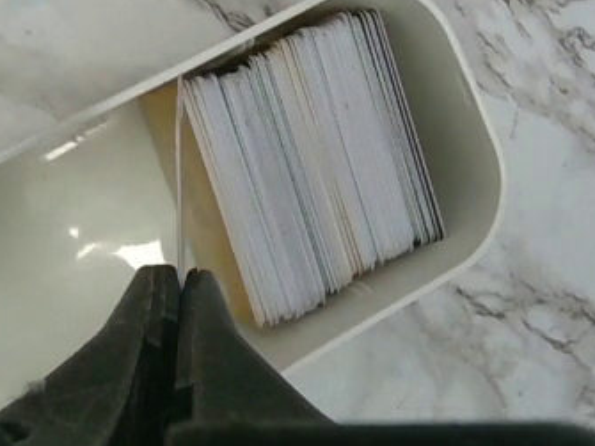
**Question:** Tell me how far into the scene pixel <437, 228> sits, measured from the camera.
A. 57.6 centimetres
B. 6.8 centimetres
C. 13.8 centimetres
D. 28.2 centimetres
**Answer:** D. 28.2 centimetres

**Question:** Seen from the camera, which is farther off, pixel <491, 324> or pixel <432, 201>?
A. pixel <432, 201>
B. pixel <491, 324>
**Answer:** B. pixel <491, 324>

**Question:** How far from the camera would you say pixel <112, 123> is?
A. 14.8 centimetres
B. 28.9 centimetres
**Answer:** B. 28.9 centimetres

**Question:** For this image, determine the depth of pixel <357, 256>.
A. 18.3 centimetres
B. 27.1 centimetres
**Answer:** B. 27.1 centimetres

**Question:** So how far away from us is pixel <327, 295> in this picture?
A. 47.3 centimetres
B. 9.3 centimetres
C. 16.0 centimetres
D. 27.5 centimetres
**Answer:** D. 27.5 centimetres

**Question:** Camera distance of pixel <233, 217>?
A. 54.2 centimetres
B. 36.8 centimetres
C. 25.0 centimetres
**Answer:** C. 25.0 centimetres

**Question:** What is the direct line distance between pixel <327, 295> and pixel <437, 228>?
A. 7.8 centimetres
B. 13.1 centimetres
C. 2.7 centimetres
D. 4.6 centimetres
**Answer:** D. 4.6 centimetres

